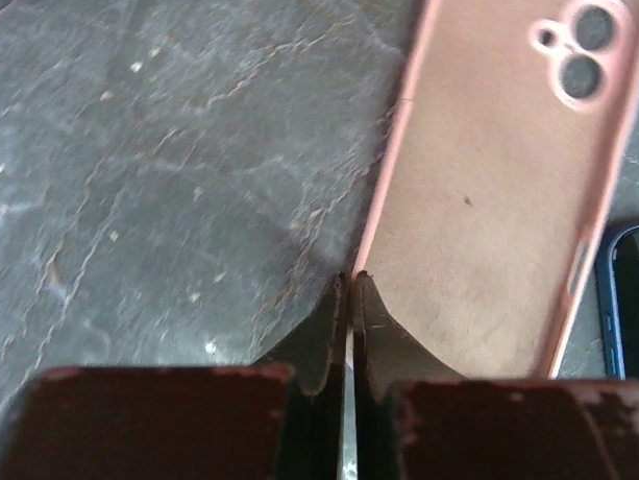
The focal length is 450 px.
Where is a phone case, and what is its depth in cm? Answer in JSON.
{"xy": [487, 223], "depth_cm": 15.7}
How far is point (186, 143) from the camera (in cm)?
14.8
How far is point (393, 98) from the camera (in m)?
0.154
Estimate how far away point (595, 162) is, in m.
0.161
